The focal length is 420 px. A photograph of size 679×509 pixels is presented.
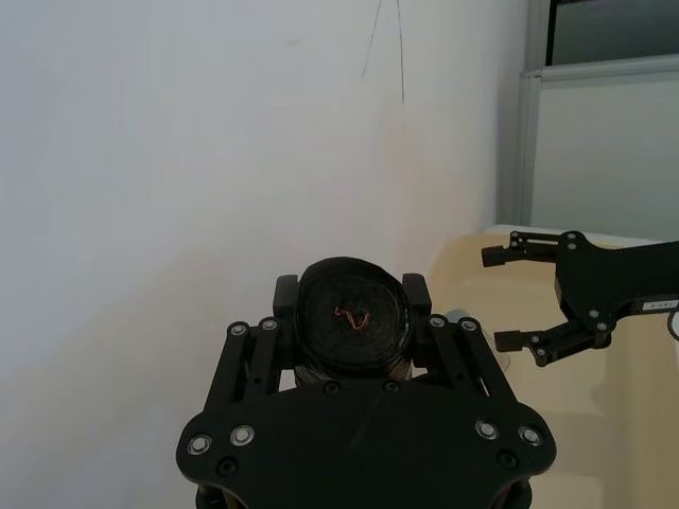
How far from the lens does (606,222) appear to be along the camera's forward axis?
0.86 metres

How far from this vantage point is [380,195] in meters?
0.39

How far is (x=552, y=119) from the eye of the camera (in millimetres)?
840

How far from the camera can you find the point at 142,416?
18.8 cm

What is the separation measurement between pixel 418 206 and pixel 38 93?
0.39 meters

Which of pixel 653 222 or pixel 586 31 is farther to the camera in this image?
pixel 586 31

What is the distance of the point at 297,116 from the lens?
0.26 metres

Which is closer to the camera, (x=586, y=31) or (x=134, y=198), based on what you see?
(x=134, y=198)

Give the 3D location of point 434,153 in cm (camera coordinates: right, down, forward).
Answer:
(11.4, -12.2, 49.4)

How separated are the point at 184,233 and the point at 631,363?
1.548 ft

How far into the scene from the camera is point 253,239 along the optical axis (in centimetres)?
24.5

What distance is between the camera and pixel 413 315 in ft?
0.52

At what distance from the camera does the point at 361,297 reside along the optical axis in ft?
0.54

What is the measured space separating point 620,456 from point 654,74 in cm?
70.0

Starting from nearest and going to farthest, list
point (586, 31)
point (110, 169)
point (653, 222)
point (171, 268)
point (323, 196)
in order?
point (110, 169) → point (171, 268) → point (323, 196) → point (653, 222) → point (586, 31)

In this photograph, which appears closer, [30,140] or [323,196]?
[30,140]

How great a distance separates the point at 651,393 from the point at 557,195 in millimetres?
582

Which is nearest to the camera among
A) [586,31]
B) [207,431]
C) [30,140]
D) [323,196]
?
[207,431]

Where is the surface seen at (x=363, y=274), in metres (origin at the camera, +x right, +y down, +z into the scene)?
(0.010, 0.007, 0.169)

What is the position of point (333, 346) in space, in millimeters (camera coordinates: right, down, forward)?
(-2, 33, 151)

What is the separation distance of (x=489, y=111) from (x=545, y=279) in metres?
0.30

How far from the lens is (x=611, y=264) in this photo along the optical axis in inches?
11.19

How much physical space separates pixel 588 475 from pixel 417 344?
337 millimetres
